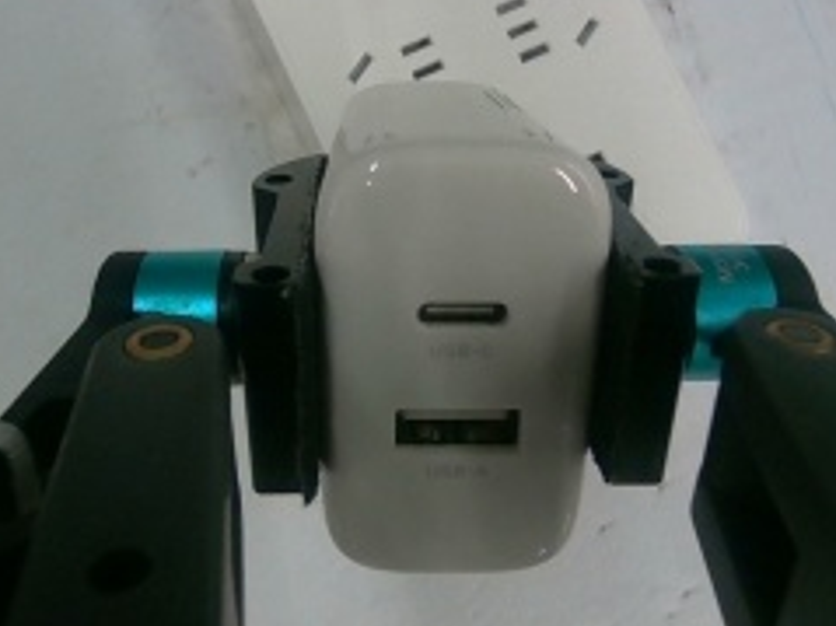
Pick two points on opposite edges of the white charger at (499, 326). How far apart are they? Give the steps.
Real span ≈ 3.1 cm
Edges: (327, 326), (596, 326)
Apparent span = 596 - 327 = 269 px
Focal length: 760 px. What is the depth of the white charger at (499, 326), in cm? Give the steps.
Depth = focal length · real span / apparent span = 760 · 3.1 / 269 = 8.8 cm
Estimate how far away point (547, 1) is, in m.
0.18
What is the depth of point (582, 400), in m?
0.09
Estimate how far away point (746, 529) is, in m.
0.07
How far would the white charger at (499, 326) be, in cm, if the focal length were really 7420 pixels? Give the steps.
Depth = focal length · real span / apparent span = 7420 · 3.1 / 269 = 85.5 cm
